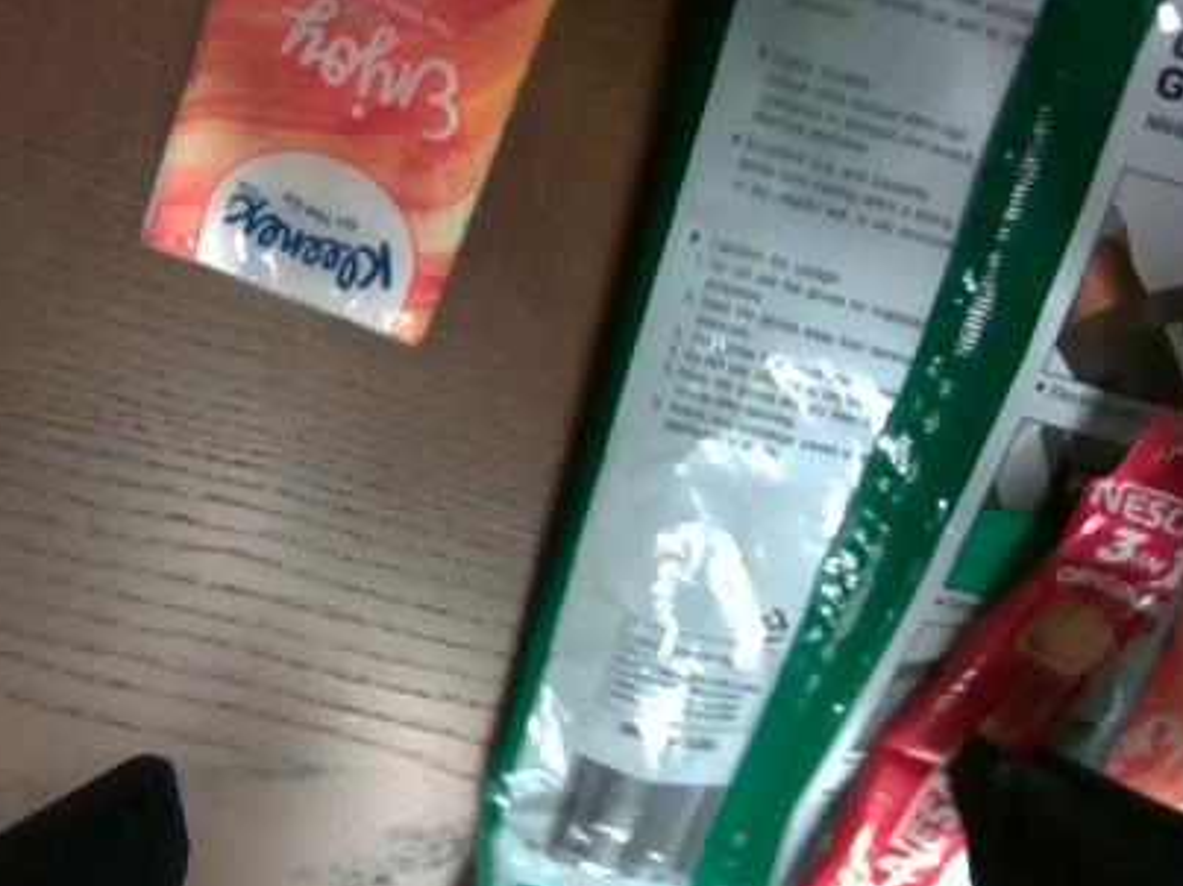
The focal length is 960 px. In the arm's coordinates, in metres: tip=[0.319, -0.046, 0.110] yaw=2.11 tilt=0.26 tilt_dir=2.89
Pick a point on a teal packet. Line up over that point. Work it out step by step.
Teal packet: pixel (893, 371)
Spot straight below the gripper: (464, 480)
Error right in the picture ≈ 0.080 m
Error up in the picture ≈ 0.029 m
Picture right, in the arm's axes = (cos(yaw), sin(yaw)) = (cos(2.11), sin(2.11)) = (-0.513, 0.858)
Picture up, in the arm's axes = (-sin(yaw), cos(yaw)) = (-0.858, -0.513)
Move = error right × picture right + error up × picture up = 0.080 × (-0.513, 0.858) + 0.029 × (-0.858, -0.513) = (-0.066, 0.054) m
Goal = tip + move = (0.319, -0.046) + (-0.066, 0.054) = (0.253, 0.008) m
Length of the move = √((-0.066)² + 0.054²) = 0.085 m
Lined up already (within 0.02 m)? 0.085 ≥ 0.02, so no
